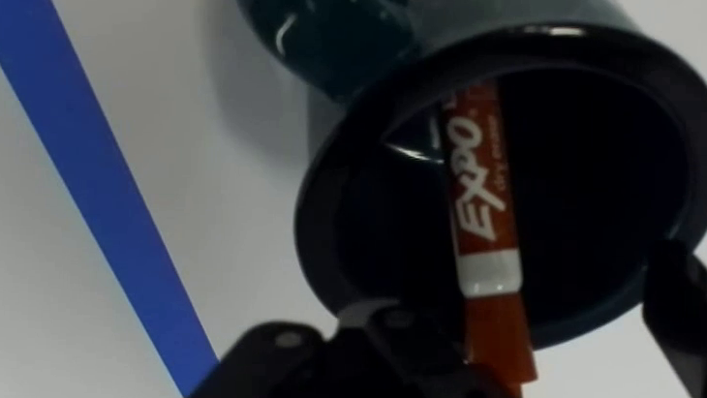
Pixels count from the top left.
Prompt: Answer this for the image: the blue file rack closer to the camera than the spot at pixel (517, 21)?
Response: I can't see the blue file rack here.

